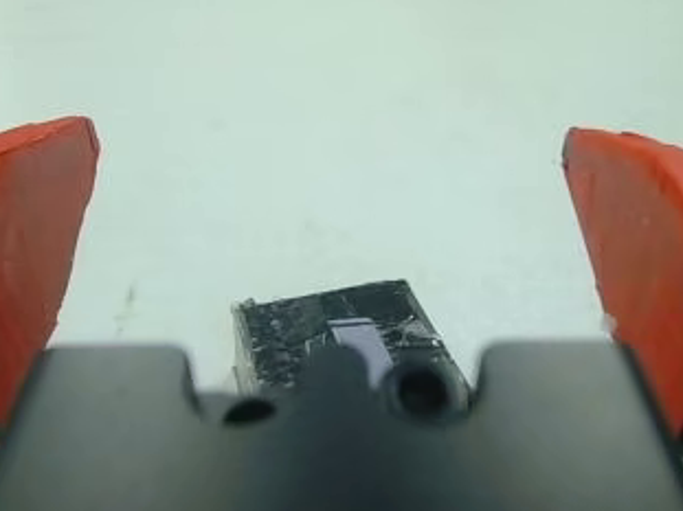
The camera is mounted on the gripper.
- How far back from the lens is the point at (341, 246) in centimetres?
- ~26.6 cm.
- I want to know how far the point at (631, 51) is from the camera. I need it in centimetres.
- ~46.2 cm.
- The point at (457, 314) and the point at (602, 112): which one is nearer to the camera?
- The point at (457, 314).
